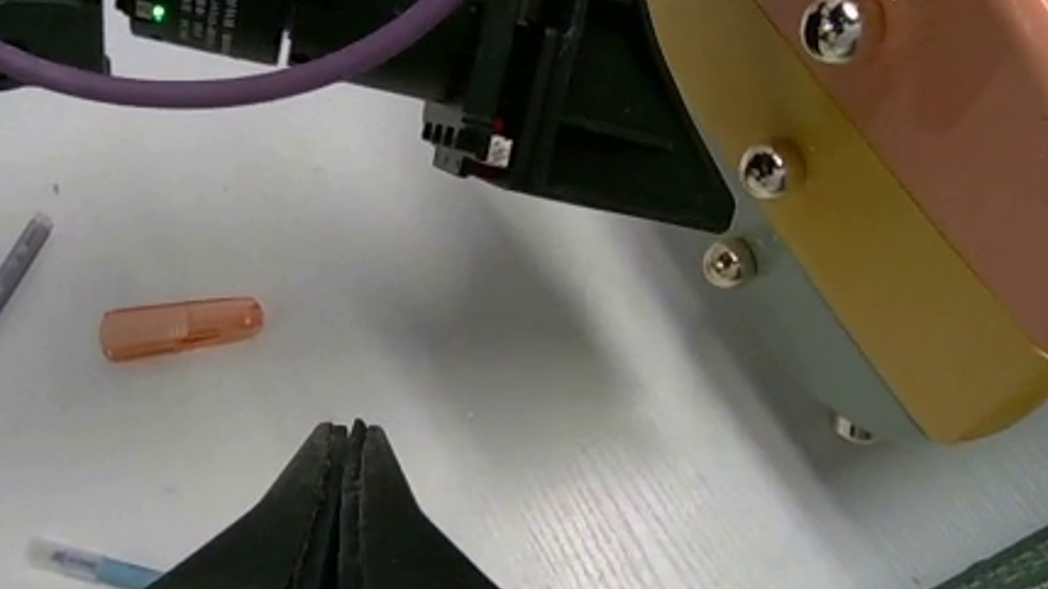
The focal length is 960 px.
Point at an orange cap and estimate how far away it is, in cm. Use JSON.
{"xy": [160, 328], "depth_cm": 49.7}
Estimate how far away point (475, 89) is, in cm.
28.1
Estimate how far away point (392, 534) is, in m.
0.099
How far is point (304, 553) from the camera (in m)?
0.093
